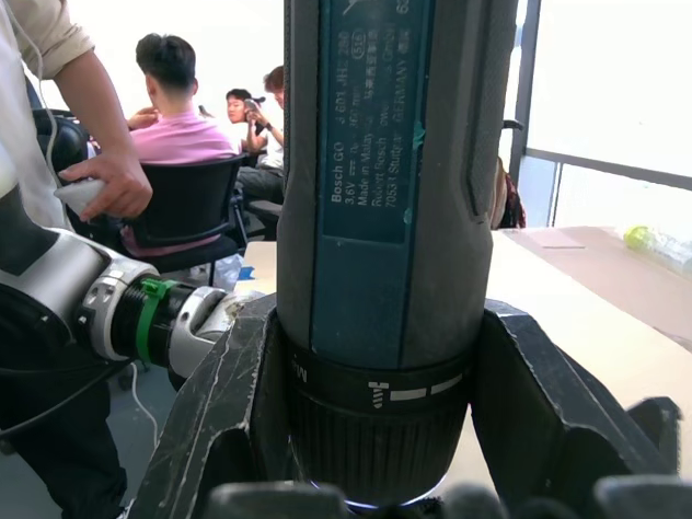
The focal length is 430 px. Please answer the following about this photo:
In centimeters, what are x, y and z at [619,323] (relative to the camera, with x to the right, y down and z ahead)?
(25.6, 6.0, 40.1)

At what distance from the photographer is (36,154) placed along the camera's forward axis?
1.907ft

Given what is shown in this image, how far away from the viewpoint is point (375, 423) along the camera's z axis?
0.245 feet

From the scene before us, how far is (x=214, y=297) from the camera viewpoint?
263 millimetres

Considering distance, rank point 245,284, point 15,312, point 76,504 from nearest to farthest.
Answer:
point 15,312 → point 245,284 → point 76,504

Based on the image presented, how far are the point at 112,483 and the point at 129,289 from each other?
781 millimetres

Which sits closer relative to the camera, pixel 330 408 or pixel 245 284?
pixel 330 408

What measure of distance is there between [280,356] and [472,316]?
0.112 feet

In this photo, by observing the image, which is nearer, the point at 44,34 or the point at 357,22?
the point at 357,22

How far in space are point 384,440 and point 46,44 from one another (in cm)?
78.7

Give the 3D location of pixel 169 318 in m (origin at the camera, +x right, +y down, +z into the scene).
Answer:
(-0.103, 0.034, 0.250)

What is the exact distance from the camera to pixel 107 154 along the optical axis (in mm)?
648

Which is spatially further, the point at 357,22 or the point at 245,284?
the point at 245,284

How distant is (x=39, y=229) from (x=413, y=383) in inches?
10.04

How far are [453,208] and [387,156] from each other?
0.50 inches

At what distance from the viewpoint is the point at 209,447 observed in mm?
56

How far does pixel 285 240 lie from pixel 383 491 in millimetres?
53

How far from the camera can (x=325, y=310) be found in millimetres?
70

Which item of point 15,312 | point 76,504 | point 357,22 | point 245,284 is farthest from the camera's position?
point 76,504

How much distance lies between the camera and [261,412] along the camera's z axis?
6.1 centimetres

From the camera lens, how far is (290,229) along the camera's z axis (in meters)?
0.07

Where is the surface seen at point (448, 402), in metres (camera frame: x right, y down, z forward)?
(0.018, 0.026, 0.077)

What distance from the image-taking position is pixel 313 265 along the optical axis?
0.224 ft
